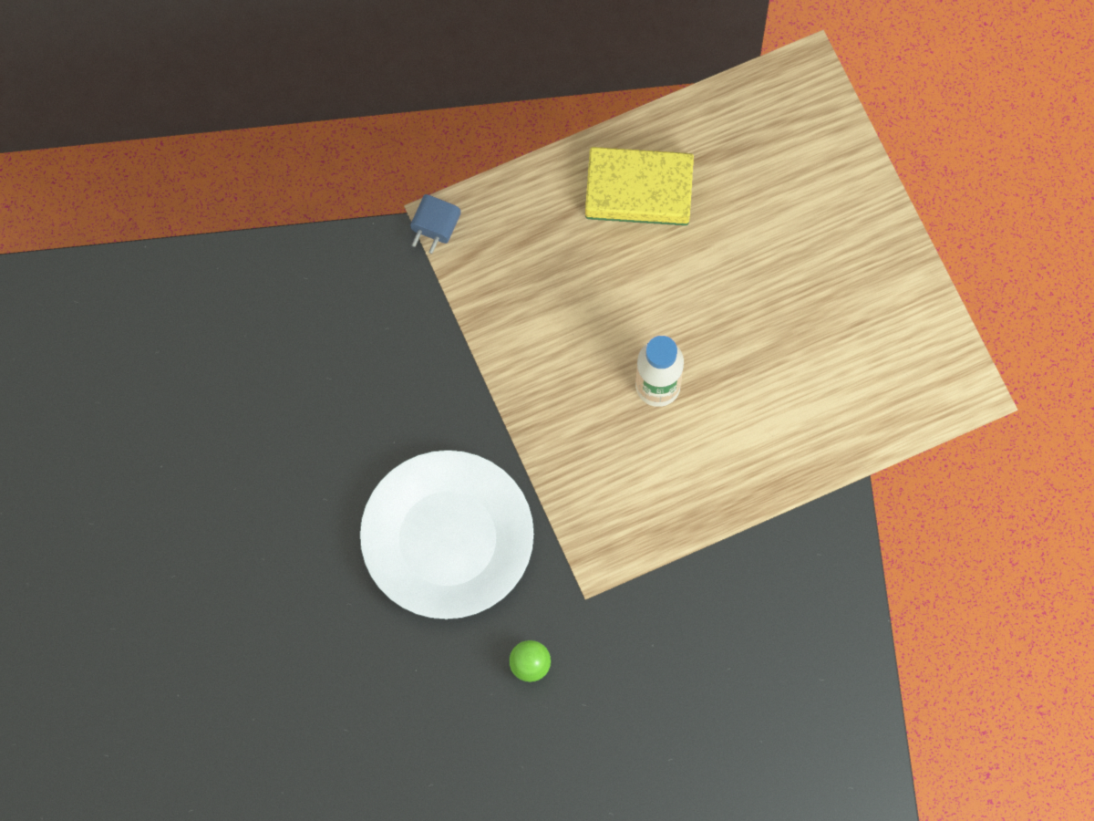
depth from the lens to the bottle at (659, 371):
9.6 ft
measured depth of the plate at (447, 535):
9.8 ft
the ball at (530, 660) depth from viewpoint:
9.6 ft
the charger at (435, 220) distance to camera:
10.0 ft
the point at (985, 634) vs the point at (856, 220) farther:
The point at (985, 634)
